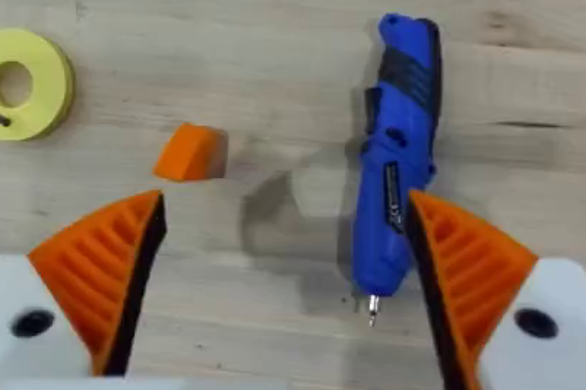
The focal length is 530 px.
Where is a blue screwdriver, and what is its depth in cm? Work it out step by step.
Pixel: (404, 97)
Edges: (385, 295), (411, 17)
Apparent size = sqrt((411 - 385)^2 + (295 - 17)^2) = 279 px
Physical size: about 19.6 cm
Depth = focal length * physical size / apparent size = 530 * 19.6 / 279 = 37.2 cm
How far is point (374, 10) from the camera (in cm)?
41.1
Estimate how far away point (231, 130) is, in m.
0.419
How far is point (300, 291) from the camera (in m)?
0.415
